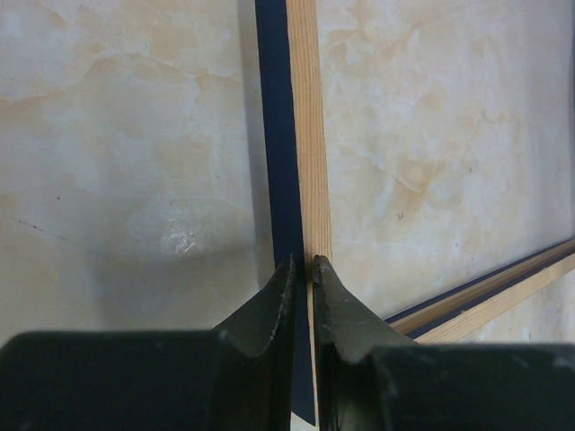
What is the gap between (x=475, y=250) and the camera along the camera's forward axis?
27.2 cm

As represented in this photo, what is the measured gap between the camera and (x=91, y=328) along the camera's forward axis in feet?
0.40

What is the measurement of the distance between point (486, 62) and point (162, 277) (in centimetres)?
27.4

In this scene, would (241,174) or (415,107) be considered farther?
(415,107)

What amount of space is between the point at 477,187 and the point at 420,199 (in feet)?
0.24

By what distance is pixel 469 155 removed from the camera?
0.26 m

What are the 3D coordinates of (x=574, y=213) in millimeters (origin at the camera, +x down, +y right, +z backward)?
(-3, 319, -412)

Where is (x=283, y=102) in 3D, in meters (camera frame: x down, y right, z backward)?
(-0.044, -0.001, -0.153)

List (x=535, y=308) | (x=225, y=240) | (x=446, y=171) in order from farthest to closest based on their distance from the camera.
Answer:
(x=535, y=308) → (x=446, y=171) → (x=225, y=240)

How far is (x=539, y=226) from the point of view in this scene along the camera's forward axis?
34.7cm

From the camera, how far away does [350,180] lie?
191 millimetres

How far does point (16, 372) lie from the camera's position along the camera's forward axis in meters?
0.03

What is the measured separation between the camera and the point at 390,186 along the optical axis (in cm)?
21.0

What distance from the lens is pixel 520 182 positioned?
12.55 inches

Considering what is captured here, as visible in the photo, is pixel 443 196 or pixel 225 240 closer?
pixel 225 240

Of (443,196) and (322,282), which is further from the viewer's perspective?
(443,196)

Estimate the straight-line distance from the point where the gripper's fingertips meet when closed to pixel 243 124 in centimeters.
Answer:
6.0

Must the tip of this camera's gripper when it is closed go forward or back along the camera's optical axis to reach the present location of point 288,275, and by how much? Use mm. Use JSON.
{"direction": "back", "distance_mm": 28}

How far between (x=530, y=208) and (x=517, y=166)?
4.7 cm

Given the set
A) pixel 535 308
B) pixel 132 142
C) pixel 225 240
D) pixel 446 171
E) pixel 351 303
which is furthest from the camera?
pixel 535 308

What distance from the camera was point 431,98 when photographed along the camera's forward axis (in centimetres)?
23.4

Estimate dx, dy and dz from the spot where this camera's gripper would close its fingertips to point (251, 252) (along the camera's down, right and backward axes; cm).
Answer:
(-0.4, -2.1, -0.8)

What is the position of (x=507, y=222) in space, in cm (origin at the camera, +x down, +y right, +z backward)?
(0.5, 17.7, -30.3)

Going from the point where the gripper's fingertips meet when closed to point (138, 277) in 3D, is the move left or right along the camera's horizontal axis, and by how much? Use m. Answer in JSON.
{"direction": "left", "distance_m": 0.056}

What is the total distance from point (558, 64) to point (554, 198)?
0.14m

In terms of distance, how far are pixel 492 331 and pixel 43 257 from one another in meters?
0.30

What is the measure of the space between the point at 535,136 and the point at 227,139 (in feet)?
1.04
